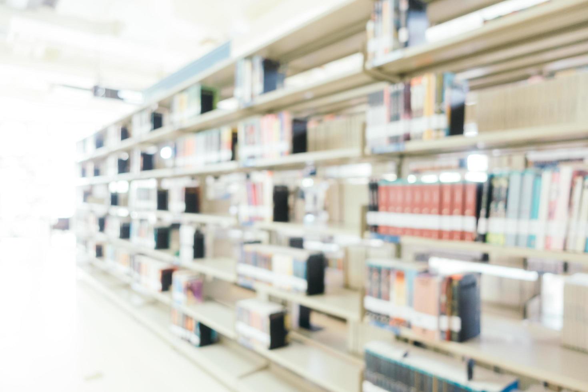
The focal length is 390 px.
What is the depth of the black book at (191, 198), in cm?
340.6
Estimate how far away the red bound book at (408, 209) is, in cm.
171.7
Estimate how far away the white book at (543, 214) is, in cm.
136.4
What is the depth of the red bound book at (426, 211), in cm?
164.9
